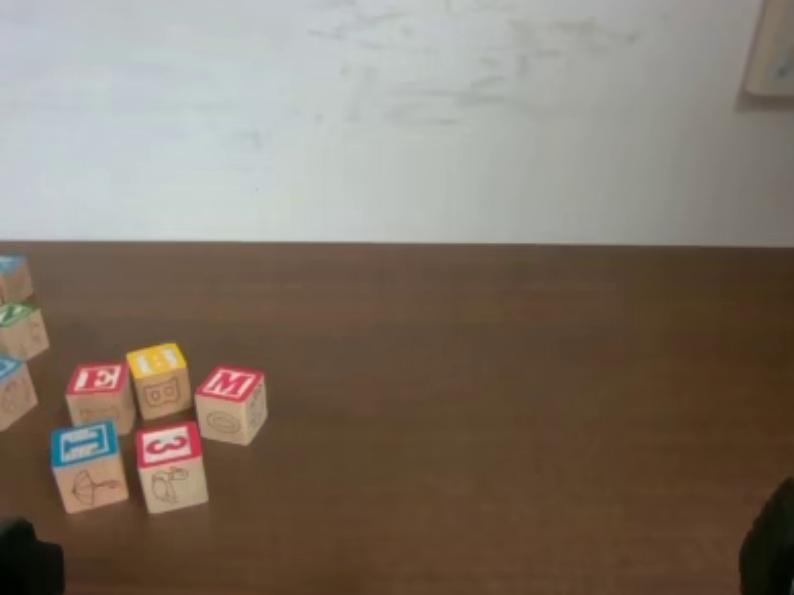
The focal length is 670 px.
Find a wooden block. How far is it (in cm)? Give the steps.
Pixel: (234, 391)
Endpoints: (231, 367), (231, 440)
Apparent span = 440 - 367 = 73 px
True span ≈ 4.2 cm
Distance = focal length * true span / apparent span = 670 * 4.2 / 73 = 38.5 cm
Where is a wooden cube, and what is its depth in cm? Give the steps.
Pixel: (89, 473)
Endpoints: (80, 428), (95, 506)
Apparent span = sqrt((95 - 80)^2 + (506 - 428)^2) = 79 px
True span ≈ 4.0 cm
Distance = focal length * true span / apparent span = 670 * 4.0 / 79 = 33.9 cm
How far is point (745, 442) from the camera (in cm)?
38.1
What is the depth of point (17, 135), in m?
0.58
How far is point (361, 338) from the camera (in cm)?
47.8
